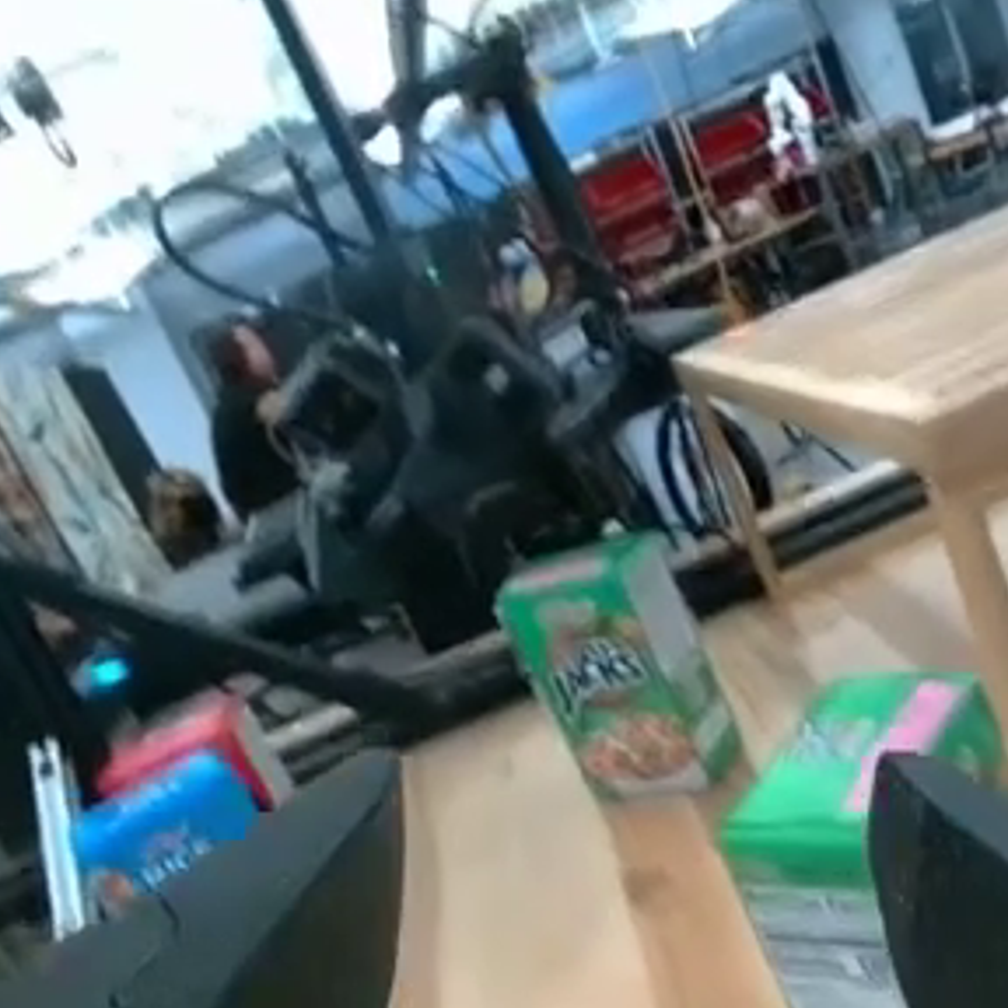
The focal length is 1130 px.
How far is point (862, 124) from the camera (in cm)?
466.4
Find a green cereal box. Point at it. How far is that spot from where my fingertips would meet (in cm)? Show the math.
Where the fingertips would meet: pixel (648, 801), depth ≈ 10.9 cm
Green cereal box: pixel (589, 607), depth ≈ 53.9 cm
Forward = object depth - fingertip depth = 53.9 - 10.9 = 43.0 cm
Right of the fingertips ≈ 1.4 cm
Down from the fingertips ≈ -1.9 cm
Straight-line distance = sqrt(forward^2 + right^2 + down^2) = sqrt(43.0^2 + 1.4^2 + (-1.9)^2) = 43.1 cm
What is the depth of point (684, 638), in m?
0.563
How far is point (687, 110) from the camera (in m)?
4.619
